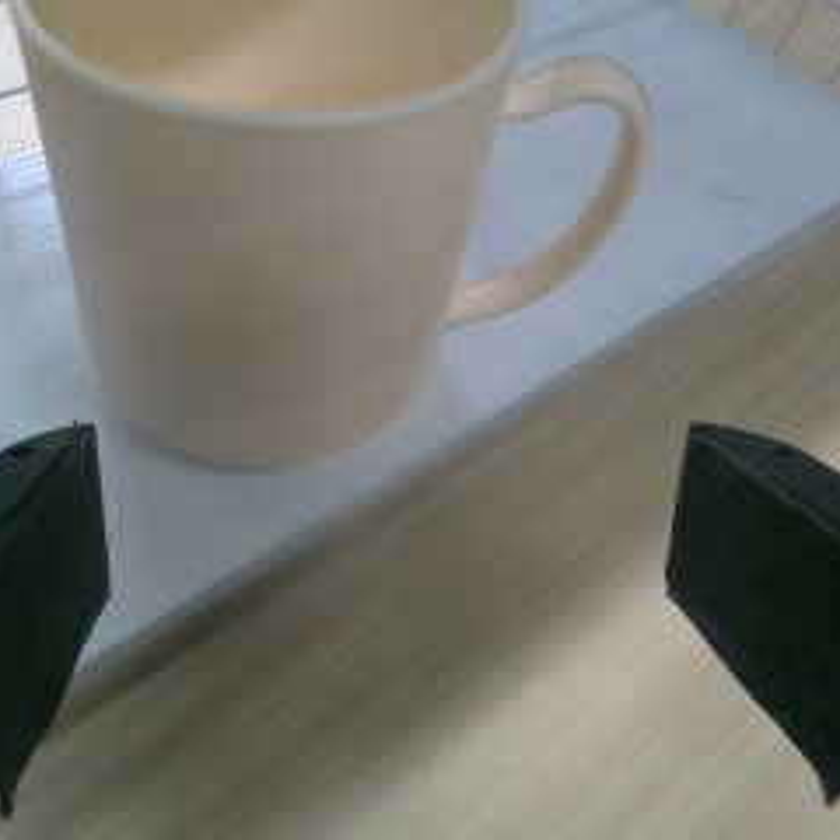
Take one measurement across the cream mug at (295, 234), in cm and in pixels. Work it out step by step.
Actual span ≈ 11.0 cm
Opposite edges: (64, 234), (607, 234)
Apparent span = 607 - 64 = 543 px
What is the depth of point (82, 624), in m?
0.092
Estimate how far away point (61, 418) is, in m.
0.177
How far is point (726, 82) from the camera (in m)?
0.291
